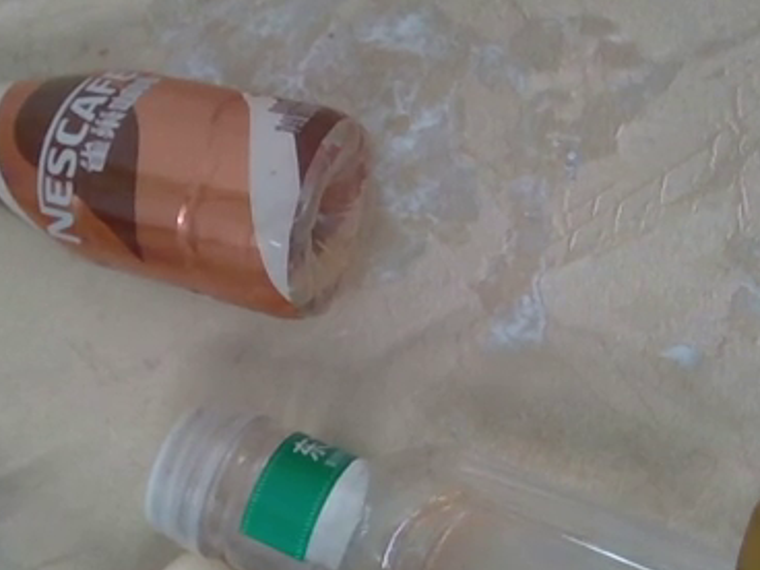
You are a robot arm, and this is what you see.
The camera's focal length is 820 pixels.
Q1. In the picture, is moving to the brown Nescafe bottle at [222, 193] from the centre a move away from or towards the left edge? Answer in JSON.
A1. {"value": "towards"}

Q2. From the camera's own point of view, is the brown Nescafe bottle at [222, 193] toward its right or left? Answer in JSON.
A2. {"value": "left"}

